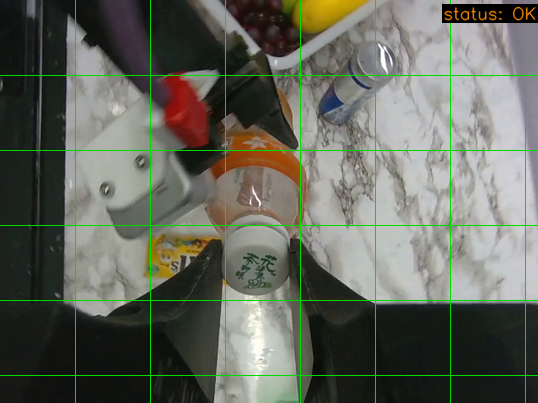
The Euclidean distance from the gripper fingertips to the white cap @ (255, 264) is 13 mm.
